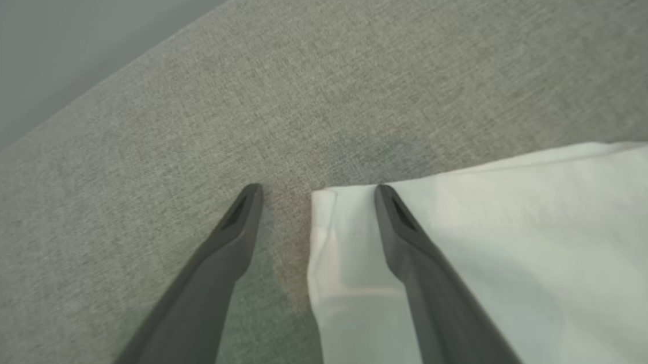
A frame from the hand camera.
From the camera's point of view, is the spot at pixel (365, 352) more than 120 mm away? Nope
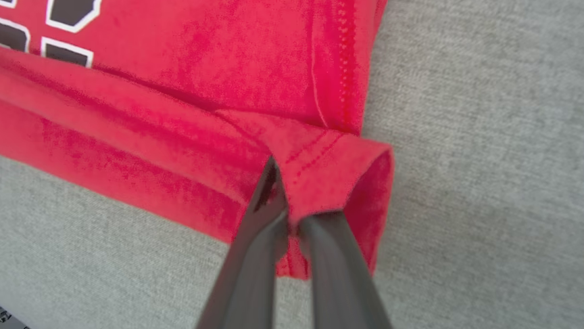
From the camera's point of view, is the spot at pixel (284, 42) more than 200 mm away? Nope
